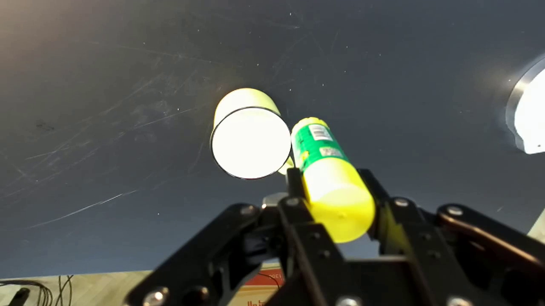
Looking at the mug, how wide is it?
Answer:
9 cm.
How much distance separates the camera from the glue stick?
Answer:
17 cm.
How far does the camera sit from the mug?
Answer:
36 cm.
